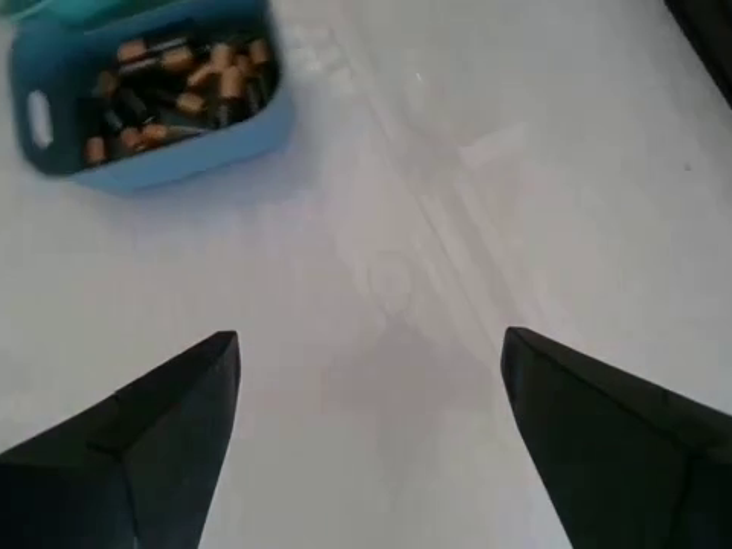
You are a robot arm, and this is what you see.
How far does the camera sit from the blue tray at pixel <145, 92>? Roughly 30.7cm from the viewpoint.
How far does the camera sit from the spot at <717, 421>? Roughly 7.0cm from the viewpoint.
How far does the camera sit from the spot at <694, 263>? Roughly 28.5cm from the viewpoint.
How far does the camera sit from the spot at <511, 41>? Roughly 31.3cm from the viewpoint.
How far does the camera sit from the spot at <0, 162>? Roughly 32.5cm from the viewpoint.
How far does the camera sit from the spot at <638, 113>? Roughly 30.0cm from the viewpoint.
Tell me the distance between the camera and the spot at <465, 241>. Close to 29.6cm.
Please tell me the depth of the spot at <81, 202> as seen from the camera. Its depth is about 31.7cm.
